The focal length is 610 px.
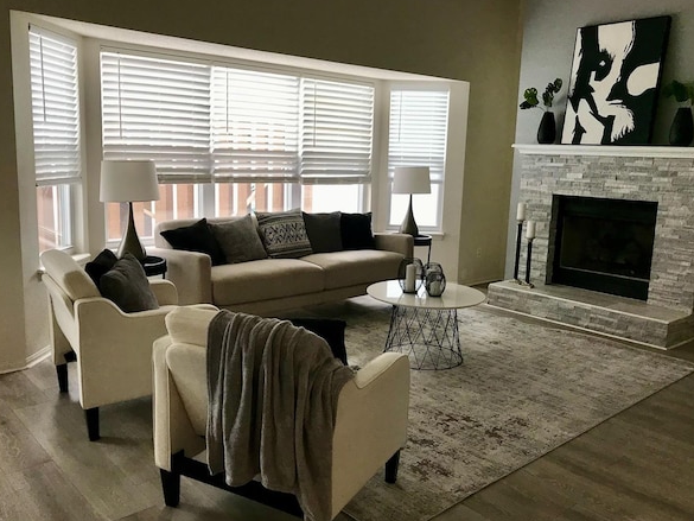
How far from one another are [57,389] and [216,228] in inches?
74.6

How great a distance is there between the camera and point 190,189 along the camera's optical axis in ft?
18.2

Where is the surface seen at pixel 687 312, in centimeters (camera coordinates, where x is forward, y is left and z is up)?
(510, -283, -43)

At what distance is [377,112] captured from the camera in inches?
266

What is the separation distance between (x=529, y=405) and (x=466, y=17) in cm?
426

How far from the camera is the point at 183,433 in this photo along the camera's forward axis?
246 cm

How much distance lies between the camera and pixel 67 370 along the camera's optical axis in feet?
11.9

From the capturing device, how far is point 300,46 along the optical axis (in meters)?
5.10

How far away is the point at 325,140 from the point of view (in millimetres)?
6365

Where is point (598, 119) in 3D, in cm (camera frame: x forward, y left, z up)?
(559, -230, 129)

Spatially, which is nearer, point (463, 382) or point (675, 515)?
point (675, 515)

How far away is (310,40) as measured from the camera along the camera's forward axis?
5.15m

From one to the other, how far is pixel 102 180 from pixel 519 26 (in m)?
4.86

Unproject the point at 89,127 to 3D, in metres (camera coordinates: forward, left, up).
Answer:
(4.83, 2.03, 1.05)

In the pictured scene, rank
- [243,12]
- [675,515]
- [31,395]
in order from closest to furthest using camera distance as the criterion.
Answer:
[675,515], [31,395], [243,12]

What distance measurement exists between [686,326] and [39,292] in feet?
16.3

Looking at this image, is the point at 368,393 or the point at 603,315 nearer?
the point at 368,393

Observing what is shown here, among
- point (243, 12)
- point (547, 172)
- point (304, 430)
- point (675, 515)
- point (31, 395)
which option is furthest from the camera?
point (547, 172)

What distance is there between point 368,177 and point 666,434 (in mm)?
4233

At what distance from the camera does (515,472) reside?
2.89 metres

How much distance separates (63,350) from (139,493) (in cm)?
127

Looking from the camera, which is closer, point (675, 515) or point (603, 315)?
point (675, 515)

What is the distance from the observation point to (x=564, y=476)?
2877 mm
